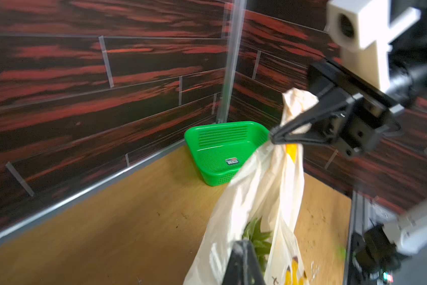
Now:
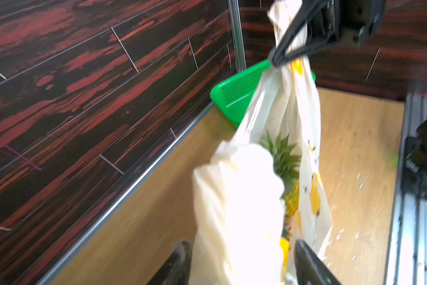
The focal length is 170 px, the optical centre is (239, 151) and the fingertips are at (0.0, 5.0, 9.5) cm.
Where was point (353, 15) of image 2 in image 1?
[353, 132]
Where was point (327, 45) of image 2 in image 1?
[323, 143]
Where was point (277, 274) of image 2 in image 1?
out of view
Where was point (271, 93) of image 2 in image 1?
[263, 169]
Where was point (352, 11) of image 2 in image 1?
[353, 129]
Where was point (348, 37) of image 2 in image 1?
[343, 147]
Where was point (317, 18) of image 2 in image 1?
[324, 120]
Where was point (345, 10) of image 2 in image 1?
[348, 124]
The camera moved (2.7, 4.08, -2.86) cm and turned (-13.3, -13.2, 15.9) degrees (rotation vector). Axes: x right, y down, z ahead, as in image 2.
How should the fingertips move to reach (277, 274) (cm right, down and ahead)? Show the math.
Match in image 1: out of view, so can't triangulate
Depth by eye ≈ 9.0 cm
Right of the camera ≈ 2.0 cm
Down from the camera ≈ 6.0 cm
From the fingertips = (right, down, depth) − fingertips = (2.0, 6.0, 9.0) − (0.0, 5.0, 9.5) = (2.0, 1.0, -0.5) cm
Is that point where the fingertips would close? yes
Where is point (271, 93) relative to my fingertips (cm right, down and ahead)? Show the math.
Match in image 1: (263, 169)
Lens distortion: small, but non-square pixels can throw off triangulation
Depth by eye ≈ 22.3 cm
Right of the camera ≈ 4.2 cm
Down from the camera ≈ -7.2 cm
From the fingertips = (right, down, depth) − fingertips = (4.2, -7.2, 22.3) − (0.0, 5.0, 9.5) = (4.2, -12.2, 12.8) cm
Is that point where the fingertips would close? no
